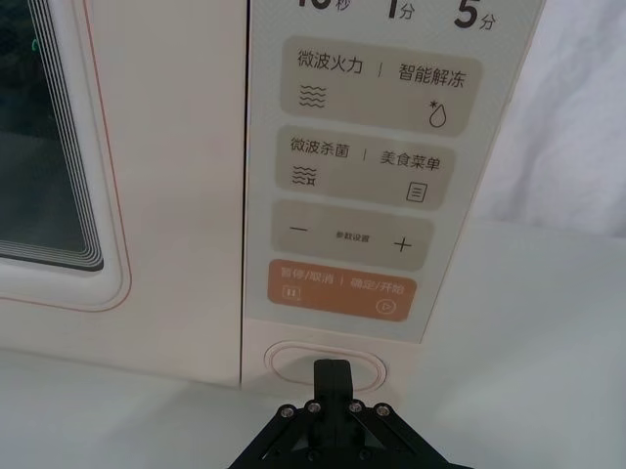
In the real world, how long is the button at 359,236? ~2 inches
